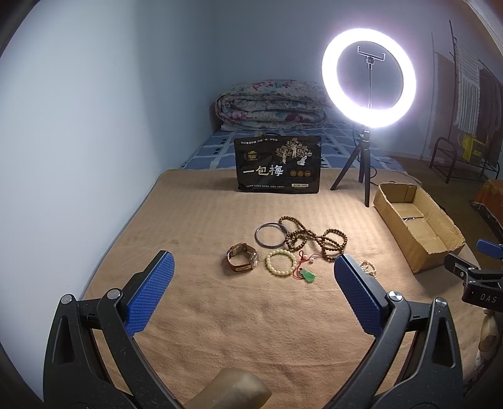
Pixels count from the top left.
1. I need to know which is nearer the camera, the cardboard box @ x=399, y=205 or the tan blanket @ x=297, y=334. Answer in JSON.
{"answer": "tan blanket"}
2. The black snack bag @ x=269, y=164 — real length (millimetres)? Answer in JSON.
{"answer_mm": 233}
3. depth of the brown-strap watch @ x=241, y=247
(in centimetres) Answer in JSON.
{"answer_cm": 37.1}
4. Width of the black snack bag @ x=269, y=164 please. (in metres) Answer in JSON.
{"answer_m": 0.158}
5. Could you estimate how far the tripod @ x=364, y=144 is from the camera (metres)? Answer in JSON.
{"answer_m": 0.445}
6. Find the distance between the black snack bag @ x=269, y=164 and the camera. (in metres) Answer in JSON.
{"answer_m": 0.528}
